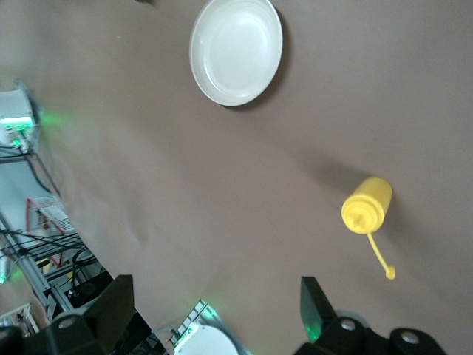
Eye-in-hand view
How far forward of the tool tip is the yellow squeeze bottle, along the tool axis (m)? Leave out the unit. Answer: 0.160
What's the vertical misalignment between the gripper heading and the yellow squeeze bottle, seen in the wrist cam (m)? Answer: up: 0.007
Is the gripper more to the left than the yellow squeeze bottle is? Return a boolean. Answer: True
